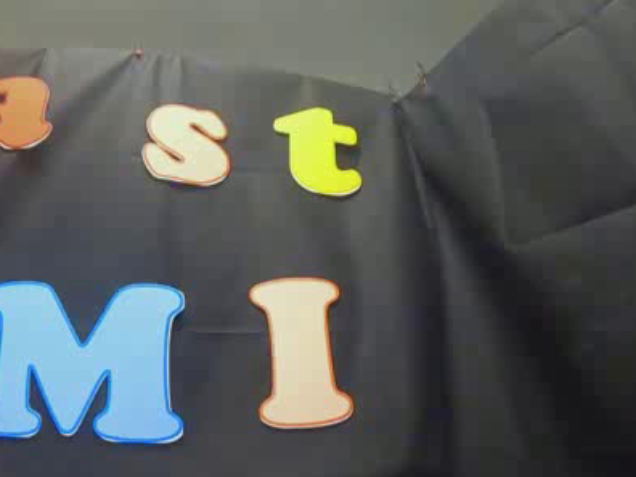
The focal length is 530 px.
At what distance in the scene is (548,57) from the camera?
770mm

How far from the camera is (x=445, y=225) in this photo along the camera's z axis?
3.394 feet

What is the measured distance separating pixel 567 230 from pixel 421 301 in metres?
0.350

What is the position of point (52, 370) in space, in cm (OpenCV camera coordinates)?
(-41.0, 22.8, 71.6)

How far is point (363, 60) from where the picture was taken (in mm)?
2520

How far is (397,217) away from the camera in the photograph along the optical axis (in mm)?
1084

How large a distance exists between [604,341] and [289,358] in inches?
19.58

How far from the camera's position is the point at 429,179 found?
3.720 ft

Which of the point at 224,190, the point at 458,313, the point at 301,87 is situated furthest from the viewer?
the point at 301,87

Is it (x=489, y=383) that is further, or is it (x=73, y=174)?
(x=73, y=174)

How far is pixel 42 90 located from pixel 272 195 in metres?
0.560

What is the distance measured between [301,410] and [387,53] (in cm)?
223.2

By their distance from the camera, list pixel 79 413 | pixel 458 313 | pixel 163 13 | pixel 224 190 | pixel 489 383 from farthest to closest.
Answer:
pixel 163 13, pixel 224 190, pixel 458 313, pixel 489 383, pixel 79 413

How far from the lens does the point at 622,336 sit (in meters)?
0.583

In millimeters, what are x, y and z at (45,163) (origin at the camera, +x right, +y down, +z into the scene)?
(-505, -187, 909)

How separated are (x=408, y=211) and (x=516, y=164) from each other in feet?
1.023

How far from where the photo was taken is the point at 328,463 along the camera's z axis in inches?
29.66

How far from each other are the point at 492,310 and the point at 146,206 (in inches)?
25.15

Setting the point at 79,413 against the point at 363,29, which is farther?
the point at 363,29

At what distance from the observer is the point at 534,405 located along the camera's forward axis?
695 mm

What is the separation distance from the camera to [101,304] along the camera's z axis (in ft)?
2.628

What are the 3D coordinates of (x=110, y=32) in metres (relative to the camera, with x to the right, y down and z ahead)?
(-0.917, -1.205, 2.266)

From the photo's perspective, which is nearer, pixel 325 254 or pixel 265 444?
pixel 265 444
